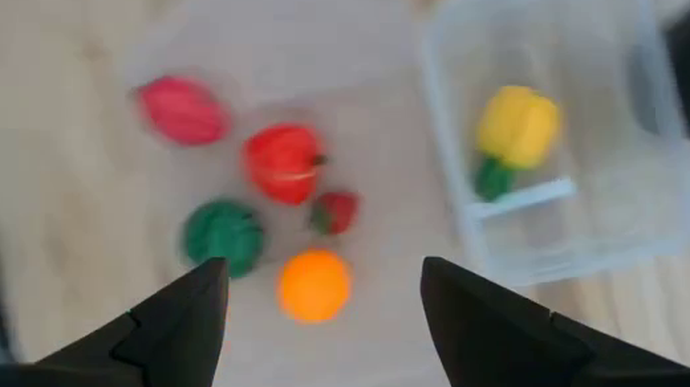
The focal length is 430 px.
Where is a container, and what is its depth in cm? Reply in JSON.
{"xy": [613, 229], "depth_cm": 32.0}
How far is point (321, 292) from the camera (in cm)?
30.7
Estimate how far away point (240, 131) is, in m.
0.349
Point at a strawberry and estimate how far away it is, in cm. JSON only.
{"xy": [333, 211], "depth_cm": 31.8}
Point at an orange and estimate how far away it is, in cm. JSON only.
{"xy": [315, 285], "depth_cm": 30.8}
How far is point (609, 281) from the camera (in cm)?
32.4
